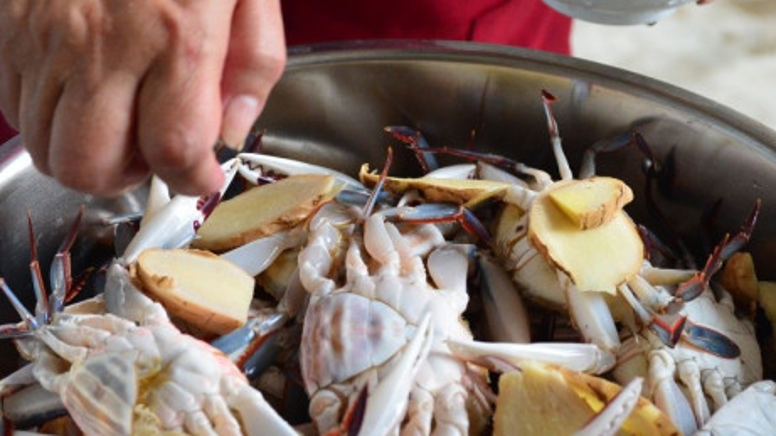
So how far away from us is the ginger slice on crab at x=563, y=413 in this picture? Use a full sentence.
The ginger slice on crab at x=563, y=413 is at a depth of 0.66 meters.
